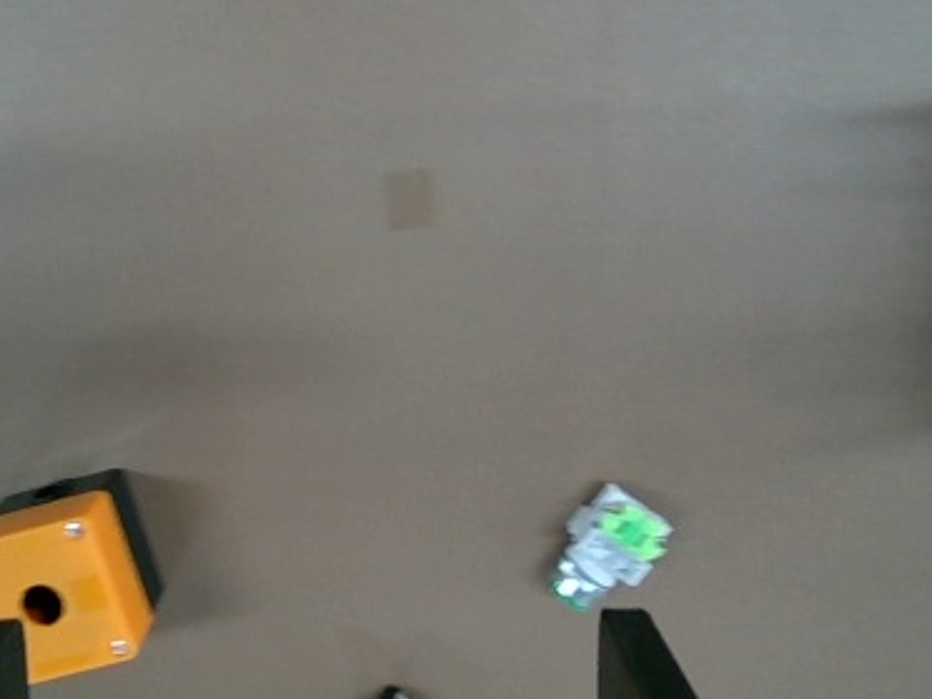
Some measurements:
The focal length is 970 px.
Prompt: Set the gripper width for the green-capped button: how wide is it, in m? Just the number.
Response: 0.047

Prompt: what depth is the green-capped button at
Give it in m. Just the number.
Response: 0.490

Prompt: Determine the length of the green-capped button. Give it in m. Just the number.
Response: 0.068

